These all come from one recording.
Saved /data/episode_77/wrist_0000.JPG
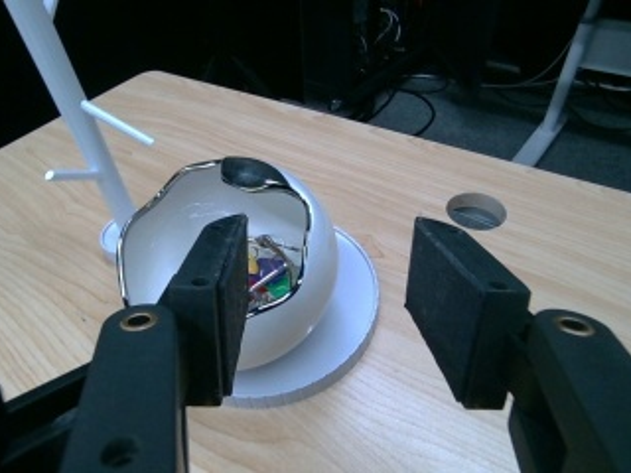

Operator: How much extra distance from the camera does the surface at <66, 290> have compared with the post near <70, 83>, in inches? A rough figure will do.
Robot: 3
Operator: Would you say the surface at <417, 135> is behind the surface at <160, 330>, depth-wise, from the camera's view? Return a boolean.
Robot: true
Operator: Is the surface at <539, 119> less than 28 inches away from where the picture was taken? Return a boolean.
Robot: false
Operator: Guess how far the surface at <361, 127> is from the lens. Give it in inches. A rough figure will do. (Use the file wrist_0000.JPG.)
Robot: 19
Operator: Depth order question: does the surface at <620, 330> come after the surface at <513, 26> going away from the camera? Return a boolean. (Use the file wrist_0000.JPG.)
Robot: false
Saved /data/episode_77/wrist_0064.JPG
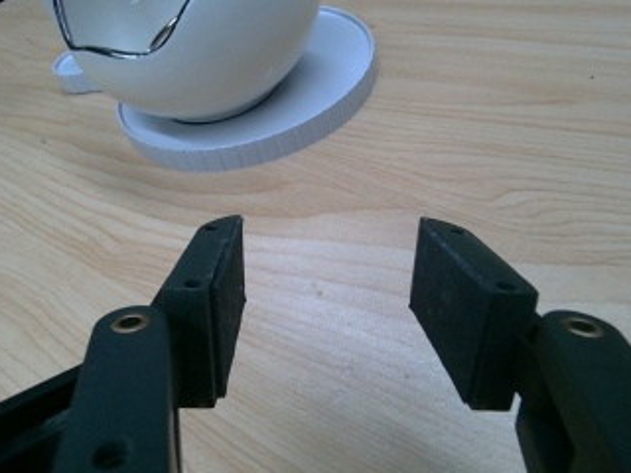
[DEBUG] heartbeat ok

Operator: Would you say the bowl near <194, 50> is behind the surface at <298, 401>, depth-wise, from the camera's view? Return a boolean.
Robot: true
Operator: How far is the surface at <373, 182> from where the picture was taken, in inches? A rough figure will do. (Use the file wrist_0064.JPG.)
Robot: 8
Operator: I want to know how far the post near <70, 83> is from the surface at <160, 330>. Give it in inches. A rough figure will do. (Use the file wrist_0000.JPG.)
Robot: 11
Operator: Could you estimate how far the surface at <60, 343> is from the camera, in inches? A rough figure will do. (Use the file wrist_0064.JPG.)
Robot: 7
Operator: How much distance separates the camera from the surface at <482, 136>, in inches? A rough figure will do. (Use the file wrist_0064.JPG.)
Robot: 8
